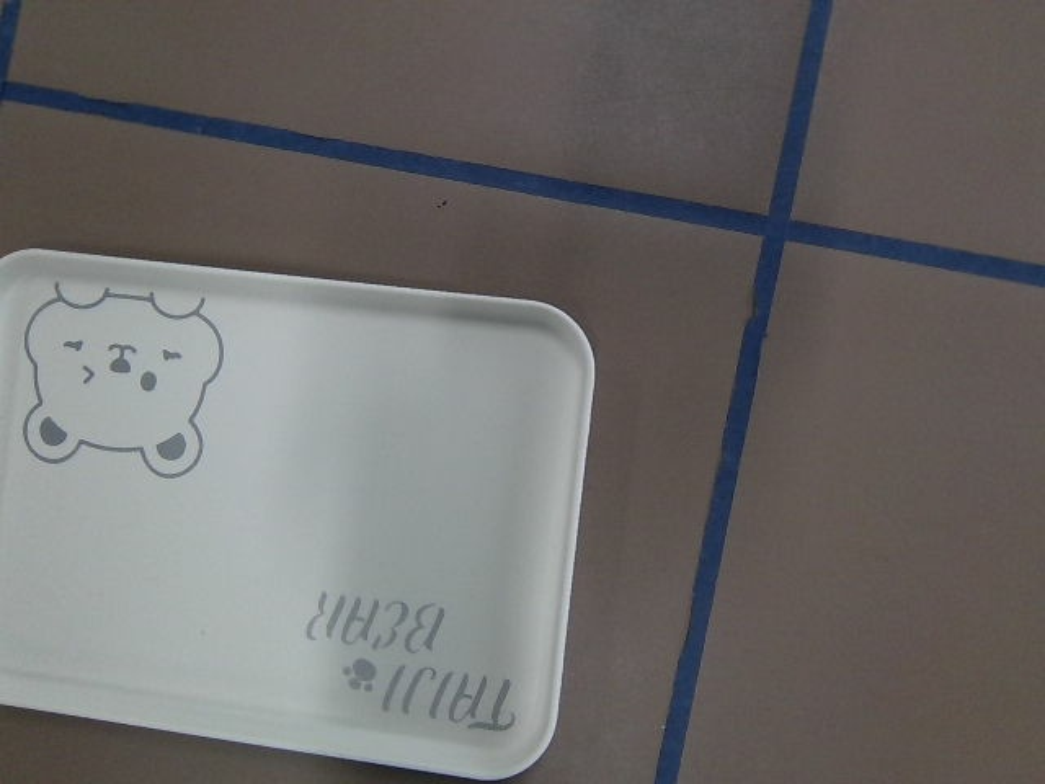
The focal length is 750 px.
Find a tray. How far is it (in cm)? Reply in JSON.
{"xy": [291, 494], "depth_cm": 36.9}
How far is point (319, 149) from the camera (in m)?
0.375
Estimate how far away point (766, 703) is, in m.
0.352
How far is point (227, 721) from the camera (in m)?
0.362
